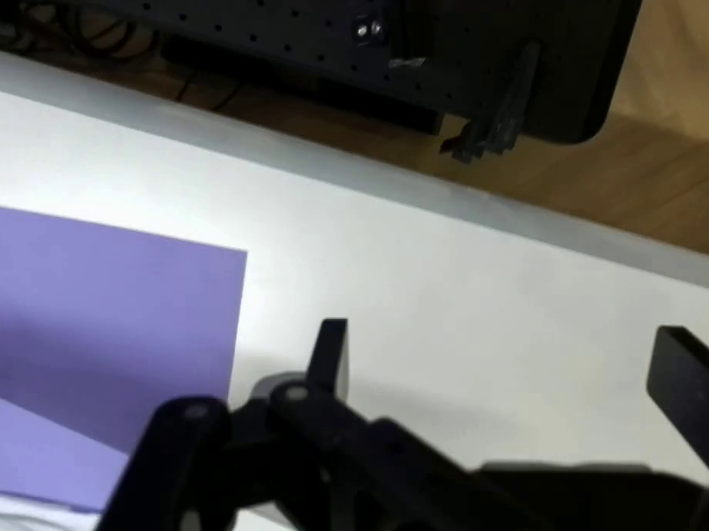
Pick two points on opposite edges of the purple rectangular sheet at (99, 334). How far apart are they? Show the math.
Physical size ≈ 29.8 cm
Endpoints: (89, 507), (106, 227)
Apparent size = √((106 - 89)² + (507 - 227)²) = 281 px
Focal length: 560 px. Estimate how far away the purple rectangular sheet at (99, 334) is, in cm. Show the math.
Depth = focal length × physical size / apparent size = 560 × 29.8 / 281 = 59.4 cm
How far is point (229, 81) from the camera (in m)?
1.488
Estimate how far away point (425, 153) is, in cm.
158.1
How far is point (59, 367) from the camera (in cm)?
56.2
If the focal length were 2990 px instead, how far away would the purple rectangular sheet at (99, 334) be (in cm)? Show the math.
Depth = focal length × physical size / apparent size = 2990 × 29.8 / 281 = 317.1 cm
